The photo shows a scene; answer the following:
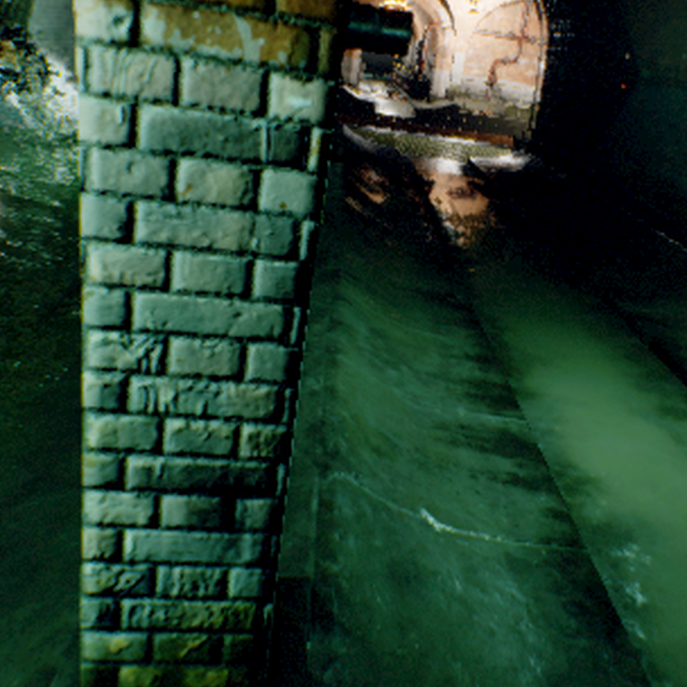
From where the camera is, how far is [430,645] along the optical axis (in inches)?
110

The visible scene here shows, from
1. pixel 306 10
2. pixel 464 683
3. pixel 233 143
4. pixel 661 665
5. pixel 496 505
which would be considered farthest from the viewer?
pixel 496 505

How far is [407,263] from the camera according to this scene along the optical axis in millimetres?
7597

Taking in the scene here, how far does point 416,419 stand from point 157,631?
2.73 m

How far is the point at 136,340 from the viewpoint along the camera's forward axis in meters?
1.55

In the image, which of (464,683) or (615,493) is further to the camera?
(615,493)

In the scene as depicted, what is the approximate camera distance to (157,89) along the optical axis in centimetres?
134

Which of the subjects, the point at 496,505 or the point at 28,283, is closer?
the point at 496,505

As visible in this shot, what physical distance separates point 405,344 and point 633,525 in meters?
2.12

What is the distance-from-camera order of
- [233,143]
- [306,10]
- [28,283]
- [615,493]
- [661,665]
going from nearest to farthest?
[306,10], [233,143], [661,665], [615,493], [28,283]

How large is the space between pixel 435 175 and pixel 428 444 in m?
10.7

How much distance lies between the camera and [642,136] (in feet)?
32.9

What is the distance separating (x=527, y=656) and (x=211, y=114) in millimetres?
2465

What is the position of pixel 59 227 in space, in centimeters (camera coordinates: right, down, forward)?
(-293, -129, 806)

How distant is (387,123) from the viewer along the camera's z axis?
28.0 meters

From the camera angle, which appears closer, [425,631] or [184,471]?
[184,471]

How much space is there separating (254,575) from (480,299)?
5.82 meters

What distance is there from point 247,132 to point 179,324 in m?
0.42

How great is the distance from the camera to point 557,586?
332 centimetres

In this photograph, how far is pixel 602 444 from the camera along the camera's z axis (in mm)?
4797

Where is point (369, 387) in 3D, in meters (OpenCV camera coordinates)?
(0.18, 0.24, 4.45)

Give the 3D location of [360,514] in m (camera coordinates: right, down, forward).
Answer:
(0.10, 0.71, 3.24)

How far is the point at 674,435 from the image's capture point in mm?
4997
